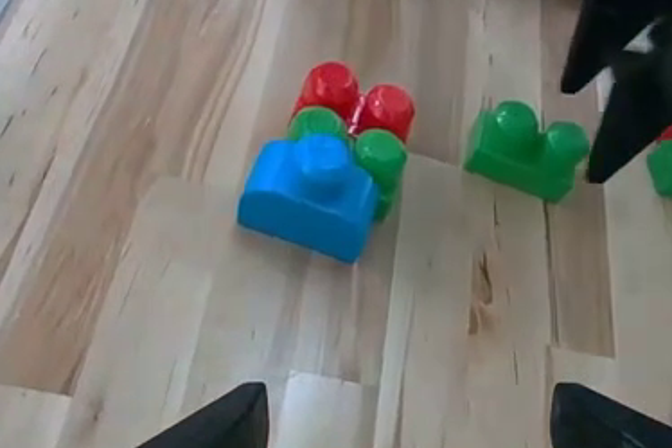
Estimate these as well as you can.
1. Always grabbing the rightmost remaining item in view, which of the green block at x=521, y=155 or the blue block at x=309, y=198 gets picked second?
the blue block
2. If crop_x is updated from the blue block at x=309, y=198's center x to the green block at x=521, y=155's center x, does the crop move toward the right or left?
right
